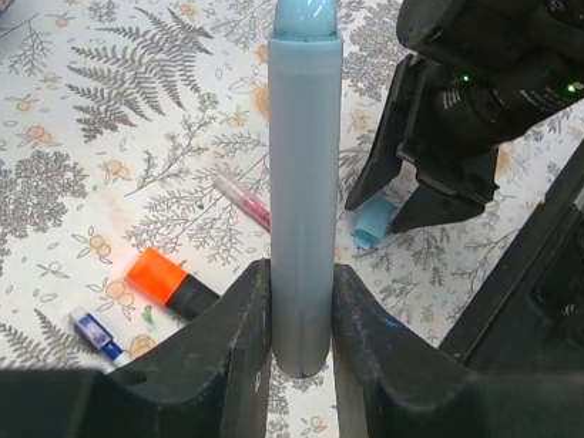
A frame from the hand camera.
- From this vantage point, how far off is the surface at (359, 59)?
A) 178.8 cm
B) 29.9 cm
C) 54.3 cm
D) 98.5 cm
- C
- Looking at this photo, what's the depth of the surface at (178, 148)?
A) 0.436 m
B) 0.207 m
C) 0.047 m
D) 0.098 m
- A
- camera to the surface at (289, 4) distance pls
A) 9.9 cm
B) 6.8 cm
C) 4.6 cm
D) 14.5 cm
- A
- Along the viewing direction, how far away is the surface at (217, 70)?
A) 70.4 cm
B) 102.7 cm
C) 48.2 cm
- C
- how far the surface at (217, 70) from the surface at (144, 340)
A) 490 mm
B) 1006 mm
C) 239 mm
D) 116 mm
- C
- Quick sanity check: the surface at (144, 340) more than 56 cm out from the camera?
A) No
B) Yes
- A
